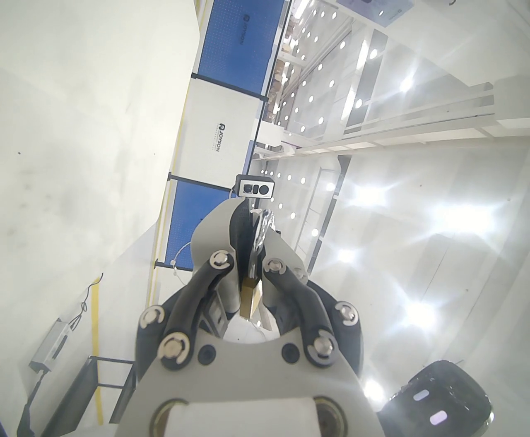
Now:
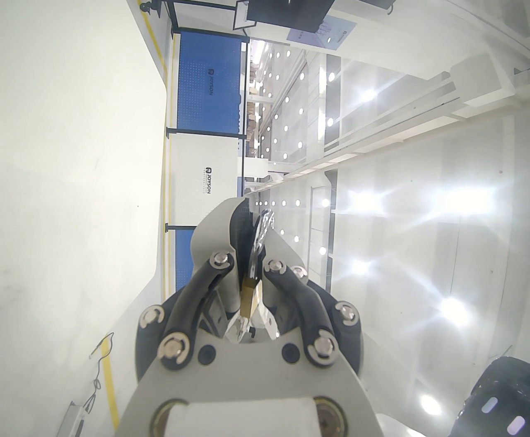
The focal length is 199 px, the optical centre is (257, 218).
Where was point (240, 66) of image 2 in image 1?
[279, 17]
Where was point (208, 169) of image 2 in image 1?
[221, 126]
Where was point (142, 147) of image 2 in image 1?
[167, 95]
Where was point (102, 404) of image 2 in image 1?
[86, 325]
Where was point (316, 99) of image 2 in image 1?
[351, 74]
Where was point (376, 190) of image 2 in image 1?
[383, 186]
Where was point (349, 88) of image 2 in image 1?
[387, 71]
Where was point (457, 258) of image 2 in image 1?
[439, 269]
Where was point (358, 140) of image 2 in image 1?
[381, 130]
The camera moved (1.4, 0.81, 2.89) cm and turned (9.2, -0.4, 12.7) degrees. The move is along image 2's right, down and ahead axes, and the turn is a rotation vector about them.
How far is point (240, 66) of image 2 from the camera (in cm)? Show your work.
In image 1: (279, 17)
Lens distortion: too large to triangulate
Estimated depth: about 288.8 cm
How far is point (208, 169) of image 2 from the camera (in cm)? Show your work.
In image 1: (221, 126)
Lens distortion: small
With the camera's turn undone = (221, 126) rotated by (-9.2, 0.4, -12.7) degrees = (209, 171)
Shift in y = 171 - 169 = 2 px, too small to triangulate
Estimated depth: about 295.1 cm
